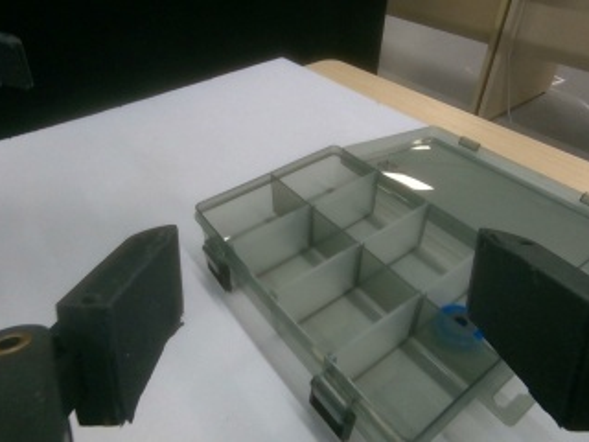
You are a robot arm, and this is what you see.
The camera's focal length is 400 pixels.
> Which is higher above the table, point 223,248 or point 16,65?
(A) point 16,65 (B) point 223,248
A
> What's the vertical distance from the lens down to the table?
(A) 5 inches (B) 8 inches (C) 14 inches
B
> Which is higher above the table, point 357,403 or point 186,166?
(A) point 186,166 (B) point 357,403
B
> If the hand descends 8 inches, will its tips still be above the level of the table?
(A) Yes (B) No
B
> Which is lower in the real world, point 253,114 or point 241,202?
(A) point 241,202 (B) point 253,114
B
